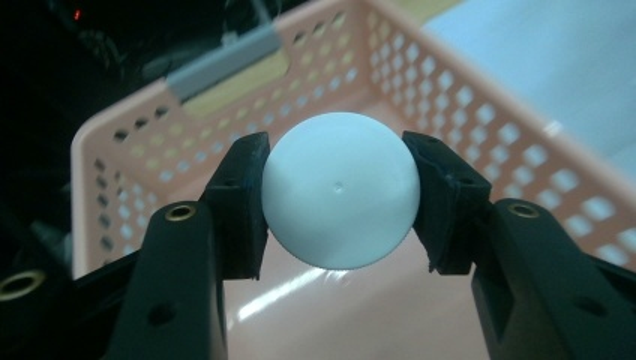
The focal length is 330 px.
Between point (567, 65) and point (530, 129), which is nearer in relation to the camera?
point (530, 129)

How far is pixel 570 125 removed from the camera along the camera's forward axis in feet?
0.709

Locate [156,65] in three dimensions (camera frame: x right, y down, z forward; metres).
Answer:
(-0.790, -0.564, 1.582)

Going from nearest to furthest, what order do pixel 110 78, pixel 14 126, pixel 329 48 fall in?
pixel 329 48
pixel 14 126
pixel 110 78

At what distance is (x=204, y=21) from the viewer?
1.481m

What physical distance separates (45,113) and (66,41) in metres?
0.248

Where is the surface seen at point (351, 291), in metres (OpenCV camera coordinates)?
(0.020, 0.066, 0.194)

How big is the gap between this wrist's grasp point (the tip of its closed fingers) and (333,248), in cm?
3.1

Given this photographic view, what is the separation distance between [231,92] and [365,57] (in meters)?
0.104

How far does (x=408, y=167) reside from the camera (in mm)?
91

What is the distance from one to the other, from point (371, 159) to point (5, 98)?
1155 millimetres

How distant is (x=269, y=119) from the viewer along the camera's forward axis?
0.252 metres

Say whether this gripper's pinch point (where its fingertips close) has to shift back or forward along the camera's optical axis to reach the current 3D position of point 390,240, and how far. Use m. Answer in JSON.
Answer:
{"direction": "back", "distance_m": 0.019}

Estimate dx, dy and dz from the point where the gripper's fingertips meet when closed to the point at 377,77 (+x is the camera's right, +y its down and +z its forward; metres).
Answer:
(0.041, -0.075, 0.143)

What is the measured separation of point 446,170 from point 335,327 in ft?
0.445

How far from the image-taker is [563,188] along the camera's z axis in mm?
135

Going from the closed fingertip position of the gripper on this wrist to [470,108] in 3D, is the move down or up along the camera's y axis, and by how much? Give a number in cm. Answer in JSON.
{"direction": "up", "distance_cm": 3.2}

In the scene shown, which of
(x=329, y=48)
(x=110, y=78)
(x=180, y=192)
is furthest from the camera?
(x=110, y=78)

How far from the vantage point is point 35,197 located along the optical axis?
39.77 inches

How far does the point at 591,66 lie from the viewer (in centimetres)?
23.5

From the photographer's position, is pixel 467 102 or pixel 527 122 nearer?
pixel 527 122

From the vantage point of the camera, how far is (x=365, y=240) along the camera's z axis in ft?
0.287

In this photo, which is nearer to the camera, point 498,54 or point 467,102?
point 467,102

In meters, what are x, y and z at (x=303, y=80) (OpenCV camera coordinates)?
(-0.011, -0.075, 0.243)

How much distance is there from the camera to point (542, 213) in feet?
0.244

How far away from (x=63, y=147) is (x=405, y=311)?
1.206m

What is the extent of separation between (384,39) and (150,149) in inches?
6.92
